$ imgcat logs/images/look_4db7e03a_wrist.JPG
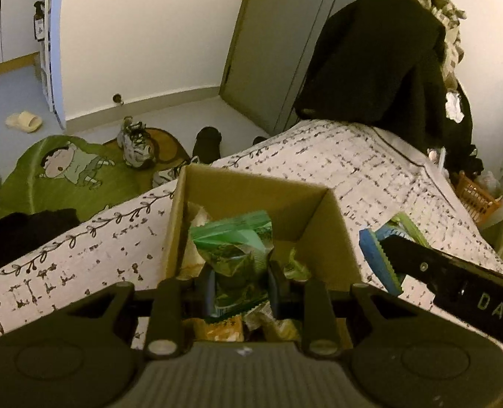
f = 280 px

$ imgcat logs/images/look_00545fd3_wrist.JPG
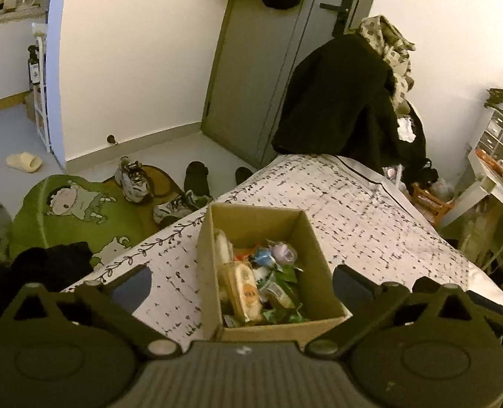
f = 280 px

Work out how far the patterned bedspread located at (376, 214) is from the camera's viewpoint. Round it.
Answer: 25 inches
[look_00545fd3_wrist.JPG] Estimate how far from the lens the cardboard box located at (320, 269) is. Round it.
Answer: 15 inches
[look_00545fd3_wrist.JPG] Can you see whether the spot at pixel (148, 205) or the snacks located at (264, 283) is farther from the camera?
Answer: the spot at pixel (148, 205)
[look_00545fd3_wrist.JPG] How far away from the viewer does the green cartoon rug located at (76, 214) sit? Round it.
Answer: 38 inches
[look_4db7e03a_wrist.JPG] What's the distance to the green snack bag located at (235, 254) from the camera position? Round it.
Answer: 5 inches
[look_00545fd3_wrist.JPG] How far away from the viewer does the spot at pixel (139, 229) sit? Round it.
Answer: 40 inches
